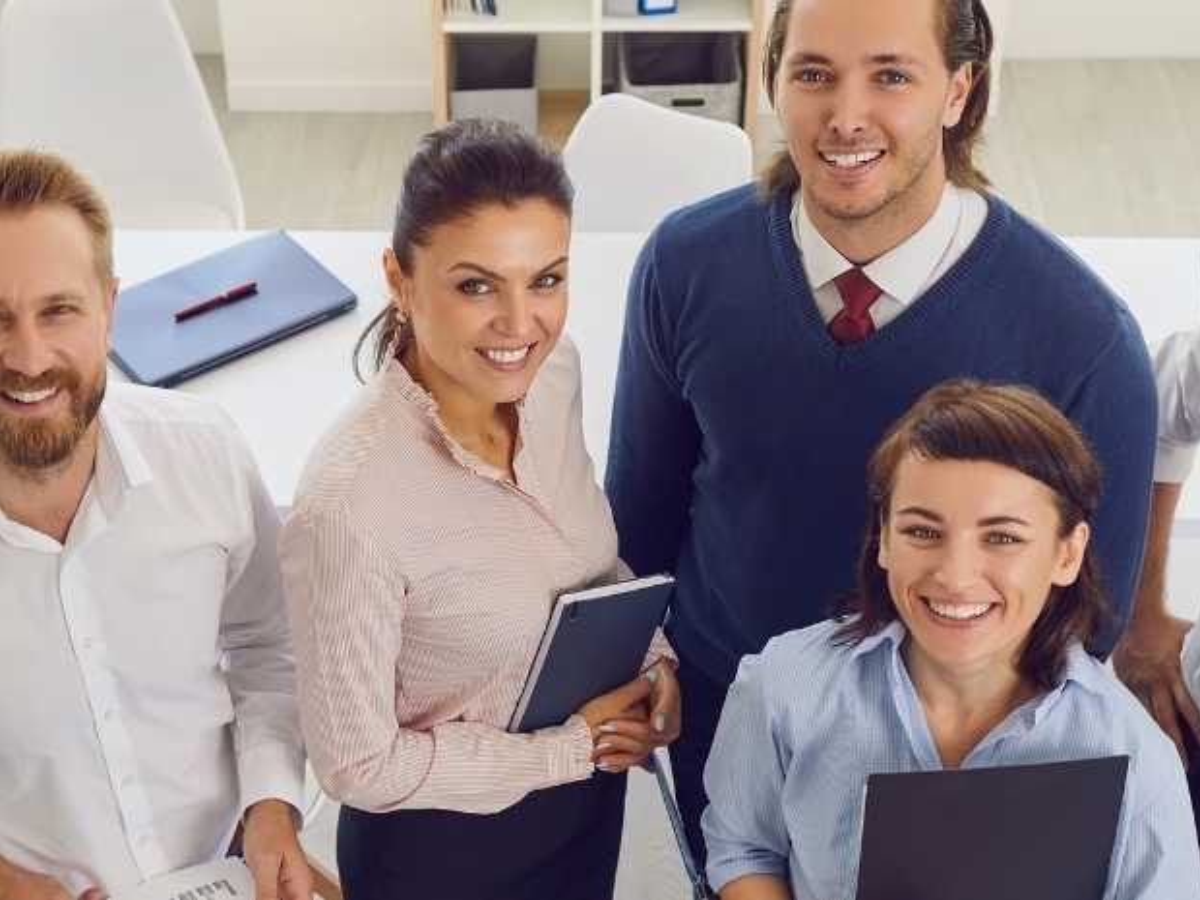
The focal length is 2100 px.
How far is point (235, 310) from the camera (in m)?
3.27
